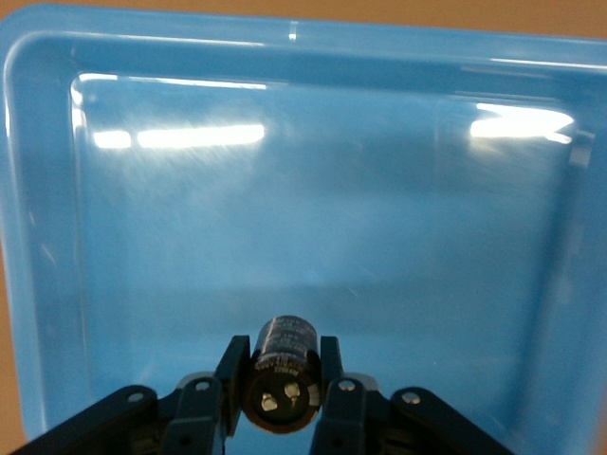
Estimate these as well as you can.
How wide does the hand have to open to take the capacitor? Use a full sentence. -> To grasp the capacitor, the gripper must open about 2.5 centimeters.
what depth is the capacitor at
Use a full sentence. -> Measured from the camera, the capacitor is 12.6 centimeters away.
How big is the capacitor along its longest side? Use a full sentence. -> Measured end to end, the capacitor is approximately 4.5 centimeters.
